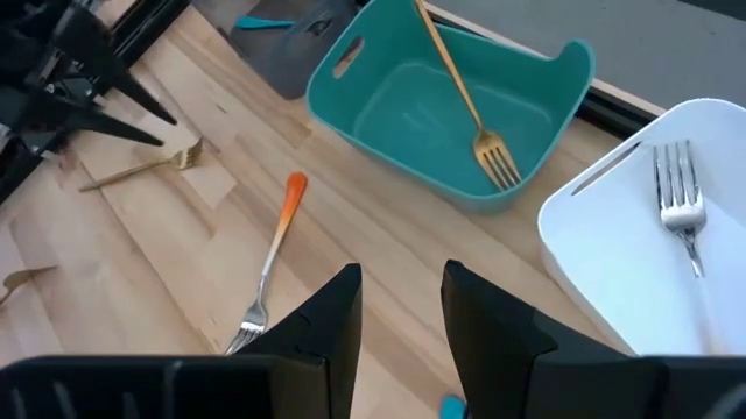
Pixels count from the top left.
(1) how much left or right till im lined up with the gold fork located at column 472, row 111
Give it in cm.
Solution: 7.9 centimeters to the right
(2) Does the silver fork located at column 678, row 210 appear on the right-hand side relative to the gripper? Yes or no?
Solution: Yes
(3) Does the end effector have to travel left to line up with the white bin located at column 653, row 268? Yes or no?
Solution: No
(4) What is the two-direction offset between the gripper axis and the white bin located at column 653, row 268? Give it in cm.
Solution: 19.2 centimeters to the right, 7.7 centimeters down
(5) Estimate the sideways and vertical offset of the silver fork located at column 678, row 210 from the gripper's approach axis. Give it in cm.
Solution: 20.8 centimeters to the right, 3.7 centimeters down
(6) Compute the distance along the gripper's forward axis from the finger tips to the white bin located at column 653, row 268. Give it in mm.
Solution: 142 millimeters
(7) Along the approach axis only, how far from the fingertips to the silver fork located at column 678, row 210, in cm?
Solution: 15.4 centimeters
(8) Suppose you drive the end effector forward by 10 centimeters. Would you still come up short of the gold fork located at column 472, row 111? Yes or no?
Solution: Yes
